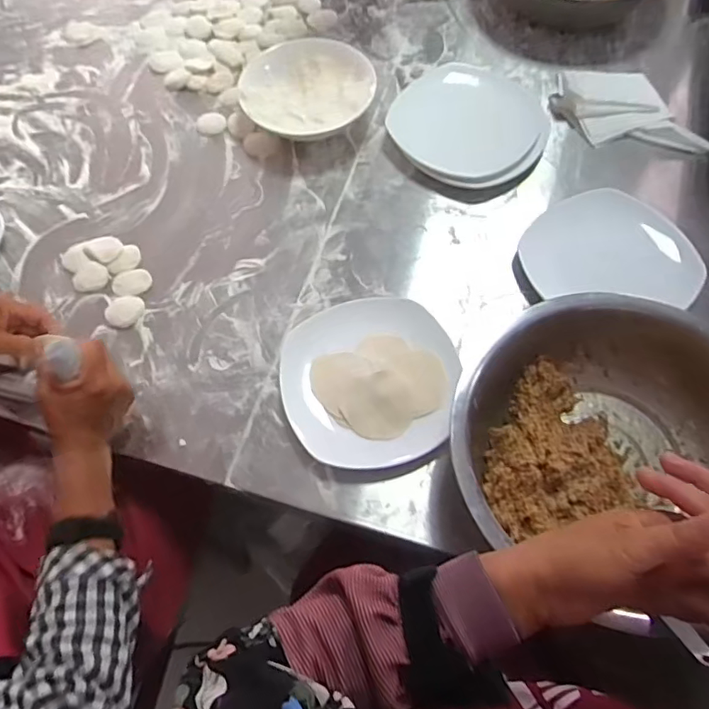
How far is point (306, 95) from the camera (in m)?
0.720
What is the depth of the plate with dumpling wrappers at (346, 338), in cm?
58.7
